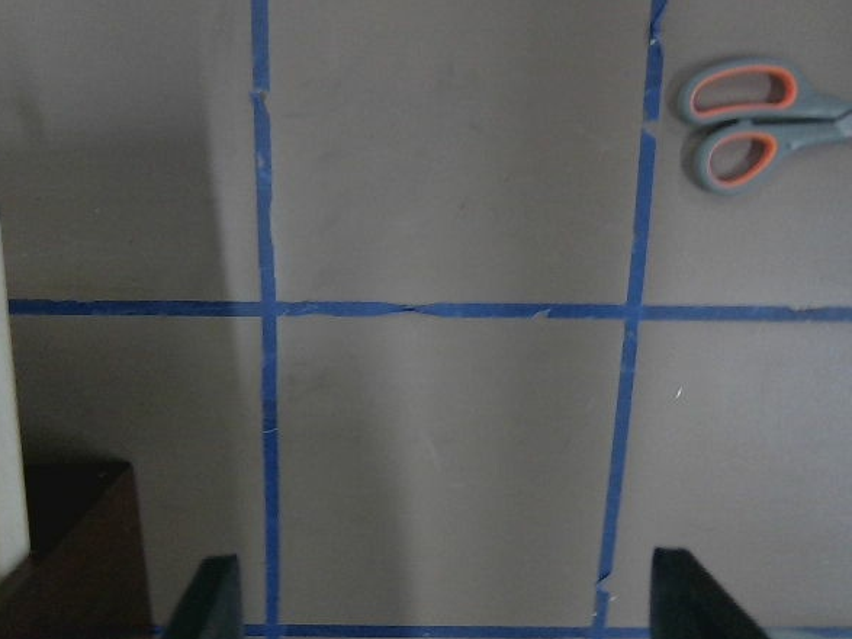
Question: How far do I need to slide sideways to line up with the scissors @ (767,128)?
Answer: Right: 21.5cm.

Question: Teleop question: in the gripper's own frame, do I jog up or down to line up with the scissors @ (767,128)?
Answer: Up.

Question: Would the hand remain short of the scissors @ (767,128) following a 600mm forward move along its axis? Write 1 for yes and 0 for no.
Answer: 0

